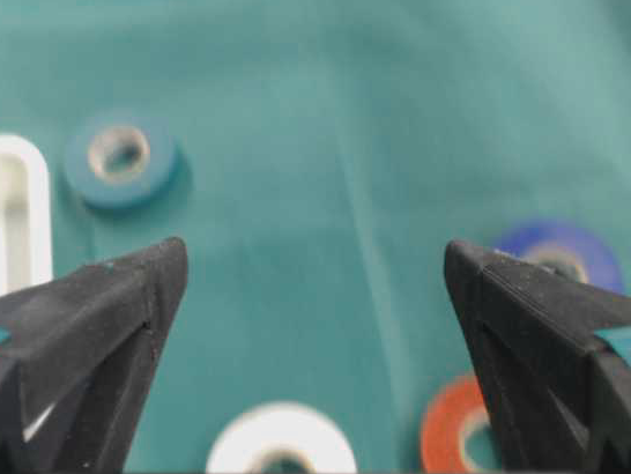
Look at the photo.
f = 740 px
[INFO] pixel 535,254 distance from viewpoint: 16.7 in.
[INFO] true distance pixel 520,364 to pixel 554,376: 1.1 in.
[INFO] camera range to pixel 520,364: 5.4 in.
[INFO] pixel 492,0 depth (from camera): 20.7 in.
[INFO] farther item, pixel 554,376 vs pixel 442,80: Pixel 442,80.
